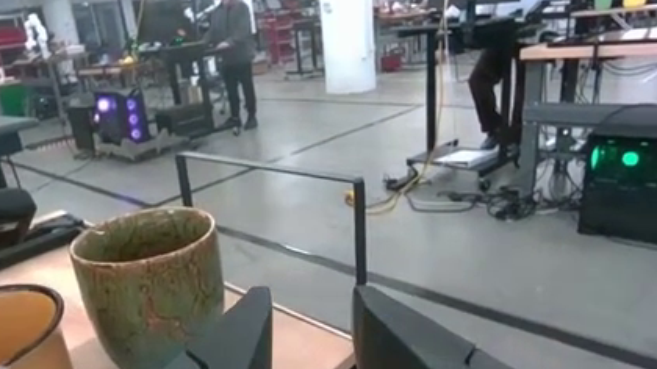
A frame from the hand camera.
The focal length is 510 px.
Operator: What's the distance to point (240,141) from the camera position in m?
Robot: 4.71
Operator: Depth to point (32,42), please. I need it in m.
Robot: 4.98
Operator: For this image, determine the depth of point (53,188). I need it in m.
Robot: 3.79
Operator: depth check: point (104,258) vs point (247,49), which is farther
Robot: point (247,49)
